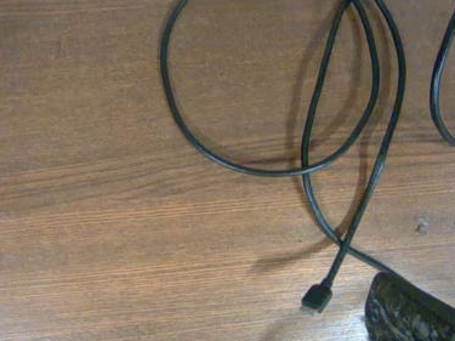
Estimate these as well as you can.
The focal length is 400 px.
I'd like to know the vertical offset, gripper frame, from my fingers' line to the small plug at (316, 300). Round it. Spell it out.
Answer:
Down by seventeen centimetres.
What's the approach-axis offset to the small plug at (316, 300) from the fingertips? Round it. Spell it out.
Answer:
Sixteen centimetres.
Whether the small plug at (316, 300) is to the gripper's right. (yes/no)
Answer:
Yes.
